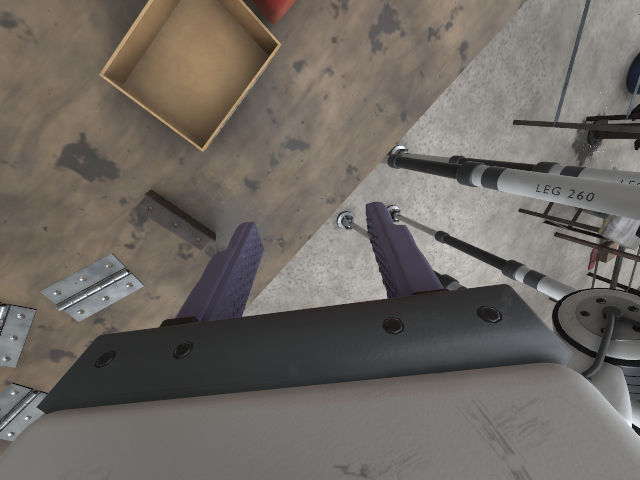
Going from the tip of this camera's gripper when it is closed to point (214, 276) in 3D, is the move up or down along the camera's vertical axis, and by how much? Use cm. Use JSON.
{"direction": "down", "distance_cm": 2.3}

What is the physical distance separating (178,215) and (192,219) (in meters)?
0.020

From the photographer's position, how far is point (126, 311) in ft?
0.955

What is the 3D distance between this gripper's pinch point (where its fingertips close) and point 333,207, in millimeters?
181

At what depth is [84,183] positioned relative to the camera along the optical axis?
0.238 meters

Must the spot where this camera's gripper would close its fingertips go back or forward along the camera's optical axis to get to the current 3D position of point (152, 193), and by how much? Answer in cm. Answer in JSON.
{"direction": "forward", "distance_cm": 9.5}

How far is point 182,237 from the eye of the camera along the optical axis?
281 millimetres

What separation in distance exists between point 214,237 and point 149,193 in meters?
0.071

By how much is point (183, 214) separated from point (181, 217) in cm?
1.2

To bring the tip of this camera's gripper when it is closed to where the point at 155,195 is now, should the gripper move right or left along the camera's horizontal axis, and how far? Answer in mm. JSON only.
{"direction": "left", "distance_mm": 155}

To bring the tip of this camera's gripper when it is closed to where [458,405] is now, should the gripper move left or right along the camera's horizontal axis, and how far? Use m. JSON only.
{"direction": "right", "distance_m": 0.027}

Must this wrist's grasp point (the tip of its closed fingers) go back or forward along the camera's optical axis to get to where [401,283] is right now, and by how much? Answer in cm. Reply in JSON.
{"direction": "back", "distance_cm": 6.5}

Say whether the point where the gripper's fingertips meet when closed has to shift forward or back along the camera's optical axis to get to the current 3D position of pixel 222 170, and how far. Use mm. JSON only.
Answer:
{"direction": "forward", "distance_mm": 119}

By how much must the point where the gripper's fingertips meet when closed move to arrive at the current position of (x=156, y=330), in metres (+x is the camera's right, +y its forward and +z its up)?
(-0.040, -0.083, -0.032)

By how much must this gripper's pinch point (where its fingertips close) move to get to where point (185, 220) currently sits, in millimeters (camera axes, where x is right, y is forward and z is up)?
(-128, 102, 12)

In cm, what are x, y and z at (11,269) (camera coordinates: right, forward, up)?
(-29.2, 24.3, -2.8)

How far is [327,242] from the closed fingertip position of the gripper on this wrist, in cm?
123.4

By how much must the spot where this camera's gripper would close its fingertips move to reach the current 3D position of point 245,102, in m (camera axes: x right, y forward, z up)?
(-0.070, 0.104, 0.129)

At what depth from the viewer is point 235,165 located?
0.899ft

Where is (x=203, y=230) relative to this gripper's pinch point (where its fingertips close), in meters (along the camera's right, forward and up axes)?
(-0.117, 0.116, 0.002)
